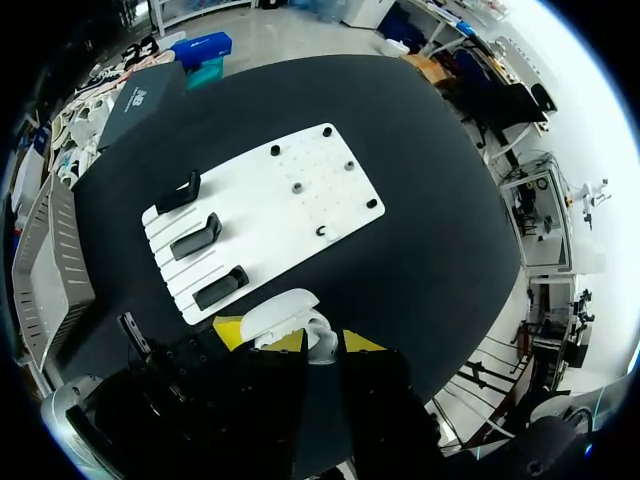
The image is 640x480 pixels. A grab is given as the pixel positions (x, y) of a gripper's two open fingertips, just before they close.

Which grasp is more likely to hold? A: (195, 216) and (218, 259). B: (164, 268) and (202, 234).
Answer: A

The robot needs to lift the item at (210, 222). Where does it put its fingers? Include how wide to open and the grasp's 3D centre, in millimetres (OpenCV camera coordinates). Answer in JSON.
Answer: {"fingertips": [[193, 225], [210, 257]], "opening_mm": 44, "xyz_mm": [-140, -12, 212]}

